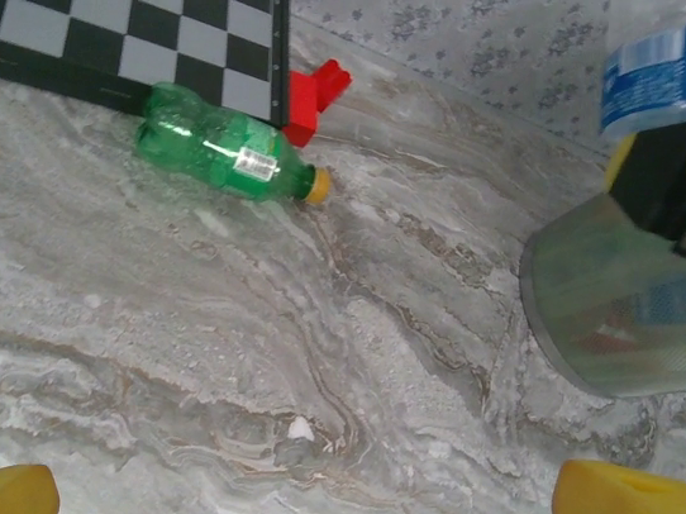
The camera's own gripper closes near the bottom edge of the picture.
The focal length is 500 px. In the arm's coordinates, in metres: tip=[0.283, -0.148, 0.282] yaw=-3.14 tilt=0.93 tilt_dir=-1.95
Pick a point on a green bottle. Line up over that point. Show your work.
Green bottle: at (227, 150)
Where the gripper would land: (118, 503)
Offset right in the image: about 0.036 m
Offset up in the image: about 0.244 m
Image right, in the arm's axes = (cos(yaw), sin(yaw)) = (cos(-3.14), sin(-3.14)) = (-1.000, -0.002)
Image up, in the arm's axes = (-sin(yaw), cos(yaw)) = (0.002, -1.000)
Move = offset right * image right + offset up * image up = 0.036 * (-1.000, -0.002) + 0.244 * (0.002, -1.000) = (-0.036, -0.244) m
Target = tip + move = (0.283, -0.148) + (-0.036, -0.244) = (0.247, -0.392) m
Distance to move = sqrt((-0.036)^2 + (-0.244)^2) = 0.247 m
Lined up before moving (within 0.02 m)? 0.247 >= 0.02, so no
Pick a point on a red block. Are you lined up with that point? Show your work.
Red block: at (309, 101)
Where the gripper would land: (118, 503)
Offset right in the image: about 0.116 m
Offset up in the image: about 0.342 m
Image right, in the arm's axes = (cos(yaw), sin(yaw)) = (cos(-3.14), sin(-3.14)) = (-1.000, -0.002)
Image up, in the arm's axes = (-sin(yaw), cos(yaw)) = (0.002, -1.000)
Move = offset right * image right + offset up * image up = 0.116 * (-1.000, -0.002) + 0.342 * (0.002, -1.000) = (-0.115, -0.342) m
Target = tip + move = (0.283, -0.148) + (-0.115, -0.342) = (0.168, -0.490) m
Distance to move = sqrt((-0.115)^2 + (-0.342)^2) = 0.361 m
Lined up (within 0.02 m)? 0.361 >= 0.02, so no
